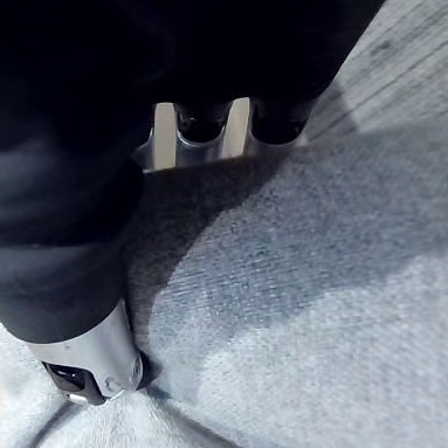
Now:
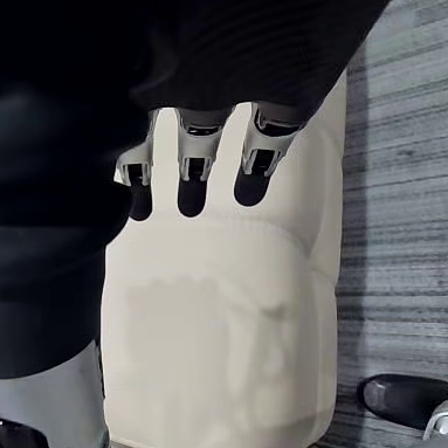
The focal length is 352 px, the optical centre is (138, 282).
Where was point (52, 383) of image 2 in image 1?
on the gripper
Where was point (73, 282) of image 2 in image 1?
on the gripper
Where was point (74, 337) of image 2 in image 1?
on the gripper
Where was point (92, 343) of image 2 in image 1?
on the gripper
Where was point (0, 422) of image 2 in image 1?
on the gripper
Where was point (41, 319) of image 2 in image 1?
on the gripper
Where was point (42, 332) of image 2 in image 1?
on the gripper
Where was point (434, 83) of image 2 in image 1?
out of view
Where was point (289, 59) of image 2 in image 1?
on the gripper
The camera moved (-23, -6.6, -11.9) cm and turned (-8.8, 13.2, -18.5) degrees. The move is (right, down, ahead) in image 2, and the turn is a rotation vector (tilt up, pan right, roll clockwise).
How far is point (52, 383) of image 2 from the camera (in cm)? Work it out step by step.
Match in image 1: it moves with the camera, so can't triangulate
Estimated depth: about 6.8 cm
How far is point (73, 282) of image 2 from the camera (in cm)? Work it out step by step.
Match in image 1: it moves with the camera, so can't triangulate
Estimated depth: about 6.3 cm
